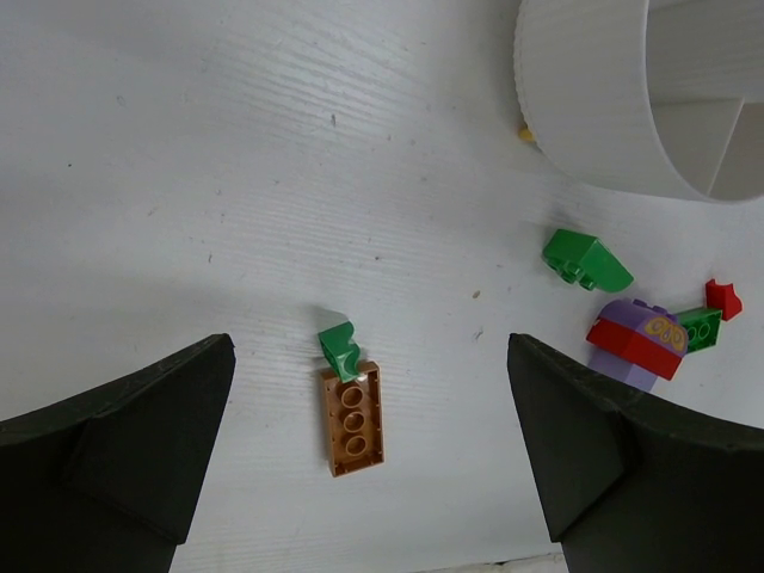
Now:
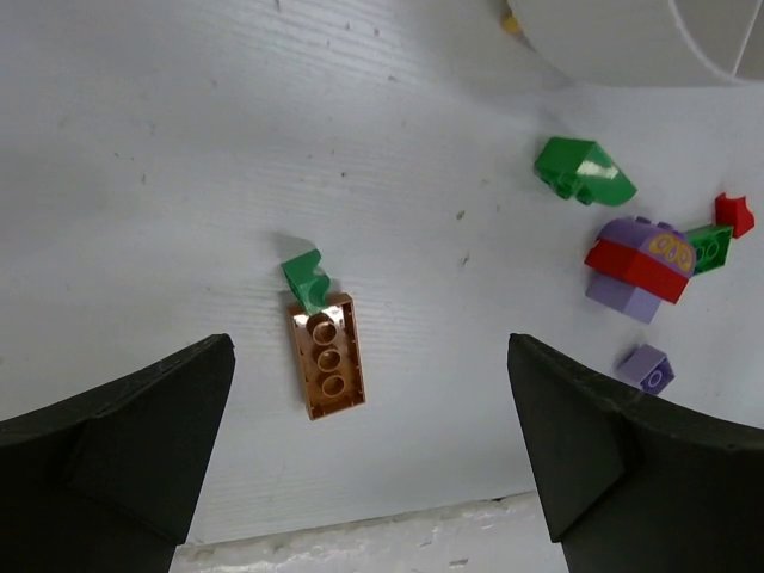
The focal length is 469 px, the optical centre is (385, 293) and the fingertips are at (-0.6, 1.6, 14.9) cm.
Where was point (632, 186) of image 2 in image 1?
[629, 275]
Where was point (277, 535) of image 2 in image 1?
out of view
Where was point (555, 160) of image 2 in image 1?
[561, 250]
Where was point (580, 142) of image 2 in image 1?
[583, 236]
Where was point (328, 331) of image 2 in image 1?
[355, 395]
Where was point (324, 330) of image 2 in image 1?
[351, 393]
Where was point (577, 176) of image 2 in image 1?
[580, 264]
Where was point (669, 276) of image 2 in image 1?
[663, 355]
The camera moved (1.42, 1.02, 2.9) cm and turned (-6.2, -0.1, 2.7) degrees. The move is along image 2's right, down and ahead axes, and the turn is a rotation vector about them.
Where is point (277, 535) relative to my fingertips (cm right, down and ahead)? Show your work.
In image 1: out of view, so can't triangulate
Depth ≈ 27.9 cm
Right of the camera ≈ -6.5 cm
Down from the camera ≈ 14.6 cm
Offset = (right, down, depth) - fingertips = (-6.5, 14.6, 27.9) - (-0.6, 1.6, 14.9) = (-5.9, 13.0, 13.0) cm
Would the fingertips close on that exact spot? no
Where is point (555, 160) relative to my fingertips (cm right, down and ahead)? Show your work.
In image 1: (561, 250)
Lens distortion: small
Corrected for the turn = (561, 250) rotated by (6.2, 0.1, -2.7) degrees = (561, 190)
Parallax in y = 190 - 160 = 30 px
Pixels from centre = 190 - 293 = -103 px
Depth = (focal length × move down - pixels from centre × move ahead) / parallax = (469 × 1.02 - (-103) × 2.9) / 30 = (478.38 - (-298.7)) / 30 = 777.08 / 30 = 25.9 cm
Right of the camera = (x - centre x) × depth / focal length = (555 - 385) × 25.9 / 469 = 9.4 cm
Down from the camera = (y - centre y) × depth / focal length = (160 - 293) × 25.9 / 469 = -7.3 cm
Offset = (right, down, depth) - fingertips = (9.4, -7.3, 25.9) - (-0.6, 1.6, 14.9) = (10.0, -8.9, 11.0) cm
Would the fingertips close on that exact spot? no
